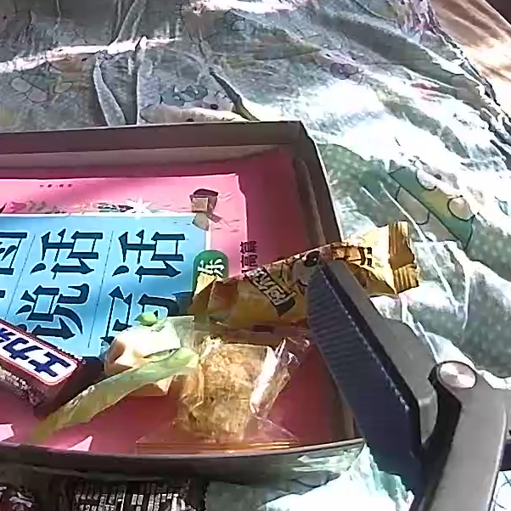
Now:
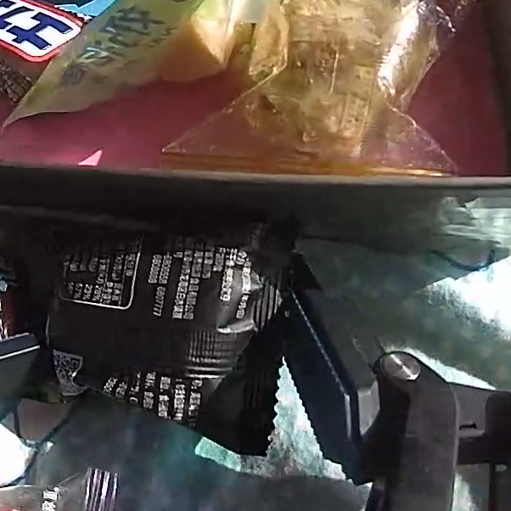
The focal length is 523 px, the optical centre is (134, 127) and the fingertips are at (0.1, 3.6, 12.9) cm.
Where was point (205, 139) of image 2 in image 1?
[159, 436]
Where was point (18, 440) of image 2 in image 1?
out of view
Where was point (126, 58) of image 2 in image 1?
[111, 392]
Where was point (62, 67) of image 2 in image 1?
[74, 399]
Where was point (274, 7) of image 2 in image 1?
[195, 365]
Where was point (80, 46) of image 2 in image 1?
[80, 382]
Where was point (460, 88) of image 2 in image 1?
[305, 389]
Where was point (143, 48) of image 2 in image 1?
[120, 388]
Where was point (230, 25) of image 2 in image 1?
[171, 377]
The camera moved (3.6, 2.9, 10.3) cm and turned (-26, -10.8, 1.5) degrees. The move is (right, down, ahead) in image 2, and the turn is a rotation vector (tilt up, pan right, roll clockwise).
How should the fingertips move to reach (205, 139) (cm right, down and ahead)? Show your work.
Match in image 1: (159, 436)
Lens distortion: too large to triangulate
Estimated depth ≈ 11.2 cm
Right of the camera = (x − centre x) × depth ÷ focal length = (205 − 134) × 11.2 ÷ 523 = 1.5 cm
Down from the camera = (y − centre y) × depth ÷ focal length = (139 − 127) × 11.2 ÷ 523 = 0.3 cm
From the fingertips = (right, down, depth) − fingertips = (1.5, 0.3, 11.2) − (0.1, 3.6, 12.9) = (1.4, -3.3, -1.7) cm
Between the fingers? no
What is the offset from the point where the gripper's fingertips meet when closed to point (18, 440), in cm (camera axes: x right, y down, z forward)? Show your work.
Match in image 1: out of view, so can't triangulate
Estimated depth ≈ 11.4 cm
Right of the camera ≈ -3.0 cm
Down from the camera ≈ 8.0 cm
From the fingertips = (right, down, depth) − fingertips = (-3.0, 8.0, 11.4) − (0.1, 3.6, 12.9) = (-3.1, 4.4, -1.5) cm
Between the fingers? no
